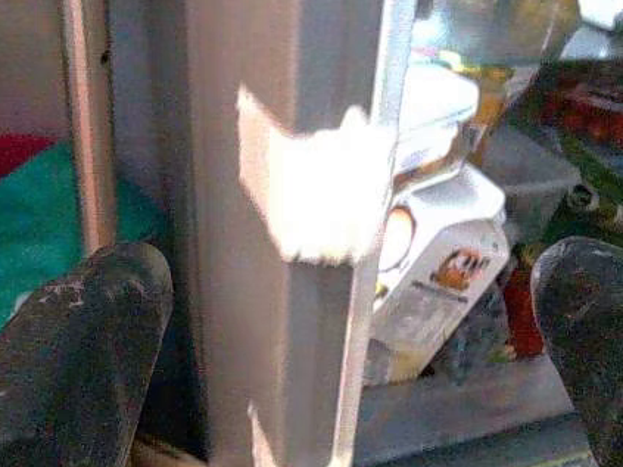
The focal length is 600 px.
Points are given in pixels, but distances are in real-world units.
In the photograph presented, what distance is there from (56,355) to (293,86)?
105 millimetres

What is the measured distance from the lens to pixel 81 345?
69 millimetres

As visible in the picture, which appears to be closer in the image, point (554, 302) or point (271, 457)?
point (554, 302)

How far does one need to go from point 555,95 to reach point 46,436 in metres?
0.622

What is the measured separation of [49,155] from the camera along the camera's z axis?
56.6 cm

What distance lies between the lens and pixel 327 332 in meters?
0.206

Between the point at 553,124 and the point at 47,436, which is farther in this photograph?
the point at 553,124

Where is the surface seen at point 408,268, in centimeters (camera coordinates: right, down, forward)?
(6.6, 2.4, 40.9)

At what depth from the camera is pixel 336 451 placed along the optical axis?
9.73 inches

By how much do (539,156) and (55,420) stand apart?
0.503m

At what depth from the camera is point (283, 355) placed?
0.691 ft

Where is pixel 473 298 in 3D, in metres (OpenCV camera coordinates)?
(0.117, 0.047, 0.435)

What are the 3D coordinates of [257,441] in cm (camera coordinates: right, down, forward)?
(-2.6, 9.7, 28.0)

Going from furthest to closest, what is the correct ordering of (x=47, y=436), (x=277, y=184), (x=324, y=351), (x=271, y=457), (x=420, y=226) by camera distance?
(x=420, y=226) > (x=271, y=457) > (x=324, y=351) > (x=277, y=184) > (x=47, y=436)

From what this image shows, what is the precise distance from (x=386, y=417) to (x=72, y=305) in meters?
0.441

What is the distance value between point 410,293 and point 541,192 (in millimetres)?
147

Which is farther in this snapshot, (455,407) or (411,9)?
(455,407)

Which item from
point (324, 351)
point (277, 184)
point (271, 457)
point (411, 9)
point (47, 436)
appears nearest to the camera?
point (47, 436)

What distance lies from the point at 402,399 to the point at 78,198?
285mm

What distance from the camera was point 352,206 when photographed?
0.579ft

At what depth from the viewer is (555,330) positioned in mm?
94

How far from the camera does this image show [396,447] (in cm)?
51.1

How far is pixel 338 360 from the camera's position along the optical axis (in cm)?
21.7
